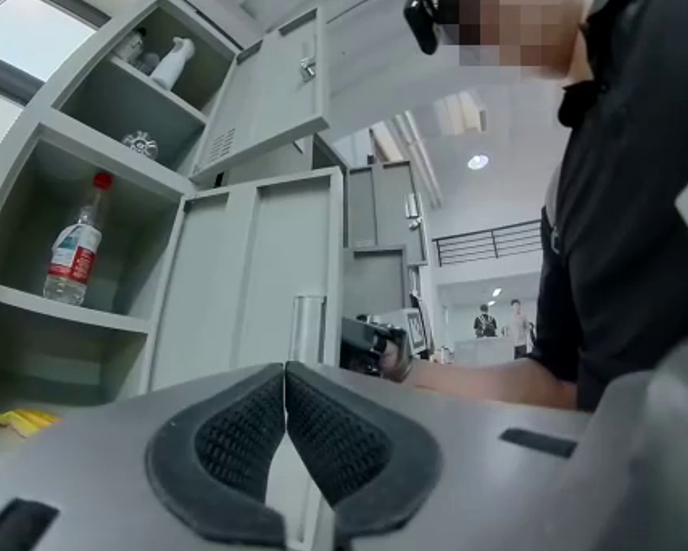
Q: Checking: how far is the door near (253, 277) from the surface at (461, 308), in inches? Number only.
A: 266.8
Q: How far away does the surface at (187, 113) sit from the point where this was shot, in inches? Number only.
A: 15.0
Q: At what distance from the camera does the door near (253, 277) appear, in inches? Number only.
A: 10.9
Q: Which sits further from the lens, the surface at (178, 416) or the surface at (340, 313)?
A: surface at (340, 313)
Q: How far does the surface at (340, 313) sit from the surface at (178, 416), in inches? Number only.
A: 7.6
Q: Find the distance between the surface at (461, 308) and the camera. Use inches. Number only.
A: 245.2
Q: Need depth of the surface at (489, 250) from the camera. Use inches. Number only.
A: 239.1
